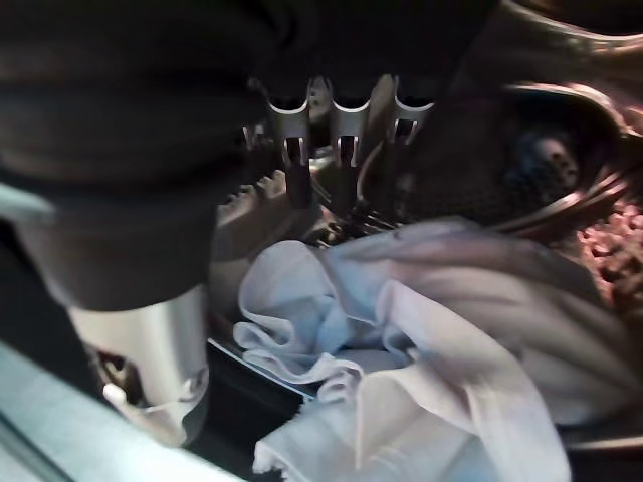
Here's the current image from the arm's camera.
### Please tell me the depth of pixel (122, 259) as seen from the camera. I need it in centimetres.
5.6 cm

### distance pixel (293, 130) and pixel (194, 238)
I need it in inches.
2.8 in

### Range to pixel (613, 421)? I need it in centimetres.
10.8 cm

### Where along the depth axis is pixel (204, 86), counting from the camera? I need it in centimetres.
4.7 cm

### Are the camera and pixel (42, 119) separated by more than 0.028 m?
Yes

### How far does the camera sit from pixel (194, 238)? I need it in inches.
2.4 in

